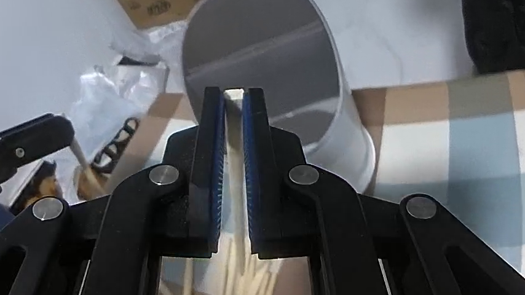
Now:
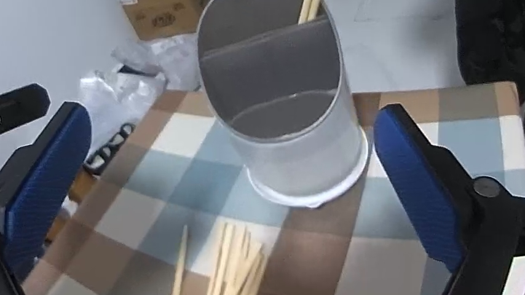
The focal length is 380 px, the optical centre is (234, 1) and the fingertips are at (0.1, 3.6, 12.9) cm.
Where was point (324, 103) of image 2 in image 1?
[325, 121]
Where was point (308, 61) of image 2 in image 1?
[305, 72]
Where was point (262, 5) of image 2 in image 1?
[251, 13]
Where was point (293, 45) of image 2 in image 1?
[287, 57]
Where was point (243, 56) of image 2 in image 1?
[233, 71]
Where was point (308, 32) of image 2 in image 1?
[303, 43]
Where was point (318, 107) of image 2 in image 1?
[319, 126]
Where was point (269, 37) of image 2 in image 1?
[260, 50]
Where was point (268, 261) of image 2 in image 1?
[275, 282]
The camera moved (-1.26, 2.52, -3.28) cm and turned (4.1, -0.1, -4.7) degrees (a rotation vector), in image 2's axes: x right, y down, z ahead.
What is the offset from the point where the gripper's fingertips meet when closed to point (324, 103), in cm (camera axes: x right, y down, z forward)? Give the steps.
Same point in image 1: (325, 121)
Lens distortion: small
Without the rotation = (325, 121) rotated by (-4.1, 0.1, 4.7) degrees = (317, 159)
Shift in y = 159 - 103 = 56 px
Pixels from centre = 159 - 1 = 158 px
Depth = (focal length × move down - pixels from centre × move ahead) / shift = (380 × 2.52 - 158 × (-3.28)) / 56 = (957.6 - (-518.24)) / 56 = 1475.84 / 56 = 26.4 cm
Right of the camera ≈ 6.5 cm
Down from the camera ≈ 7.4 cm
Offset = (right, down, depth) - fingertips = (6.5, 7.4, 26.4) - (0.1, 3.6, 12.9) = (6.4, 3.8, 13.5) cm
If I closed now, would that point be between the fingertips? no
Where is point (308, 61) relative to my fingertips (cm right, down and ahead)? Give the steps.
Same point in image 1: (305, 72)
Lens distortion: small
Without the rotation = (305, 72) rotated by (-4.1, 0.1, 4.7) degrees = (300, 106)
Shift in y = 106 - 61 = 45 px
Pixels from centre = 106 - 1 = 105 px
Depth = (focal length × move down - pixels from centre × move ahead) / shift = (380 × 2.52 - 105 × (-3.28)) / 45 = (957.6 - (-344.4)) / 45 = 1302 / 45 = 28.9 cm
Right of the camera ≈ 5.8 cm
Down from the camera ≈ 4.7 cm
Offset = (right, down, depth) - fingertips = (5.8, 4.7, 28.9) - (0.1, 3.6, 12.9) = (5.7, 1.1, 16.0) cm
If I closed now, would that point be between the fingertips? no
